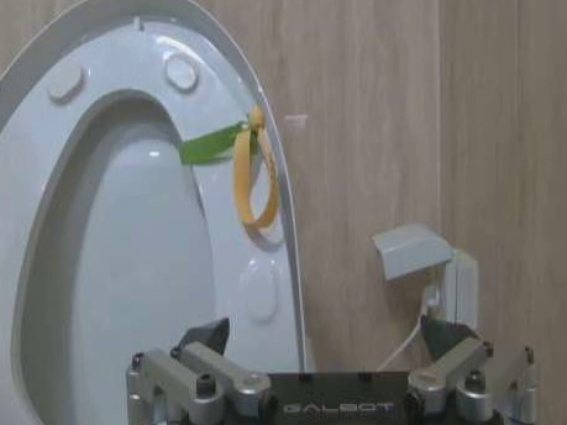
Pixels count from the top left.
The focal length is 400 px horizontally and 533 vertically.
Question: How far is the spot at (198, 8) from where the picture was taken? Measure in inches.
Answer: 18.9

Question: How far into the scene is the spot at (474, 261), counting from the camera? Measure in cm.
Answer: 60.4

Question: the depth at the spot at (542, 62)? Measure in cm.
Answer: 44.4

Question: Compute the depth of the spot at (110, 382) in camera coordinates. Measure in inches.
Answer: 18.3

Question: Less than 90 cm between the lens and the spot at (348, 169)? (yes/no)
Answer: yes

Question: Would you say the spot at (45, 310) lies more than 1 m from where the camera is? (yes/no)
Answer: no

